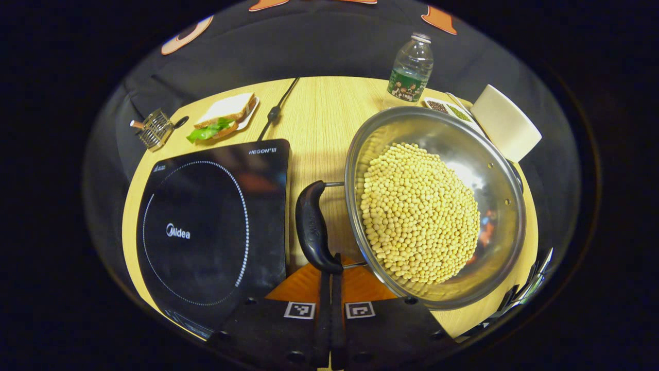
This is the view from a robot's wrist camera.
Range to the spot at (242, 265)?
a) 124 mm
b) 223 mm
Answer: a
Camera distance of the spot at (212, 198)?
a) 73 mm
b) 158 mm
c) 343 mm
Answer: b
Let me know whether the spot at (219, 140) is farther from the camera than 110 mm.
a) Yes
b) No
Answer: a
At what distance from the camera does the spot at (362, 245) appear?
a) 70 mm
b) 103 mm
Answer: b
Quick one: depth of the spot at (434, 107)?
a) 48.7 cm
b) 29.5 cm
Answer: b
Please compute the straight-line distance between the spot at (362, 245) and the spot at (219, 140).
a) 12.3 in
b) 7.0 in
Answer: a
